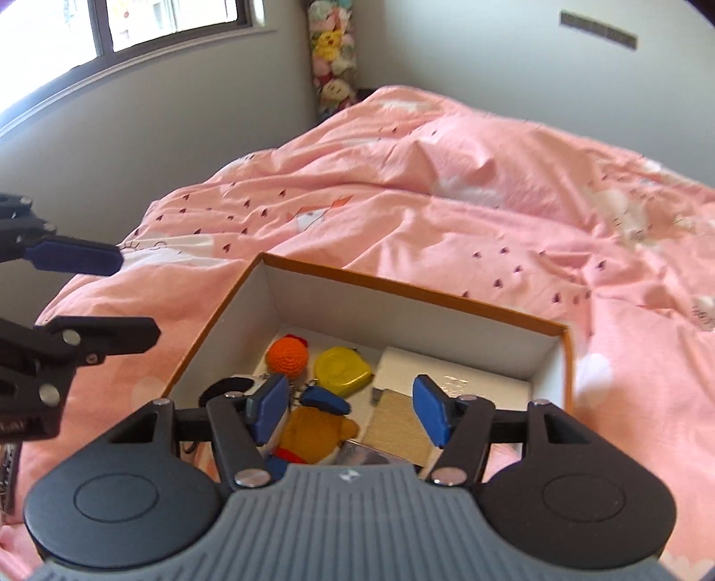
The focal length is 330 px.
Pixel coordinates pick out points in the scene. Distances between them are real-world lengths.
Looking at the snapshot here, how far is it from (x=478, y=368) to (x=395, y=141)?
44.0cm

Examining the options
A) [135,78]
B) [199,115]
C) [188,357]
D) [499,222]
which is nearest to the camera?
[188,357]

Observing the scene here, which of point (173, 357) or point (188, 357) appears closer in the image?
point (188, 357)

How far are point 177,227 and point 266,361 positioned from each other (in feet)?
0.97

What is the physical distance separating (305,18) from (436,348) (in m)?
1.89

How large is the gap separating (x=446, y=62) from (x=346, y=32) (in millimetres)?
552

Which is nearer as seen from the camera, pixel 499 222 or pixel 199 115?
pixel 499 222

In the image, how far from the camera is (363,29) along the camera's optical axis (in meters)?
1.40

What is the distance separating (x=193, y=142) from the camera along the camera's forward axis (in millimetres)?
1254

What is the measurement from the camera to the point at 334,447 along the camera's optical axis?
247 mm

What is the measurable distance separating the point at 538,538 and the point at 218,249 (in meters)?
0.48

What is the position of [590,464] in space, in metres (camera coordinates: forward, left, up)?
(0.051, -0.051, -0.034)

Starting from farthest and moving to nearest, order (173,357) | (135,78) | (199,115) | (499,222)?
(199,115) > (135,78) > (499,222) > (173,357)

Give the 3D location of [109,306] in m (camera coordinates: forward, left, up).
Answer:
(0.283, 0.249, -0.005)

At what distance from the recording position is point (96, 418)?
219mm

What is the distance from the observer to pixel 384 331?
0.34 meters

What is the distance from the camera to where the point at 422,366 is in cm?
32.4

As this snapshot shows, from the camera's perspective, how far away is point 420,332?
0.32 m

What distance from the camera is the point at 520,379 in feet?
1.05

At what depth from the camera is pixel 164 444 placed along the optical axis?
0.06 meters

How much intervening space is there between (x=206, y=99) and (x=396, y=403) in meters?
1.51

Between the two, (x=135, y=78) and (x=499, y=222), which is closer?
(x=499, y=222)

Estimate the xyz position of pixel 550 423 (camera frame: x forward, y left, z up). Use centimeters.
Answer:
(7.5, -5.4, -3.3)
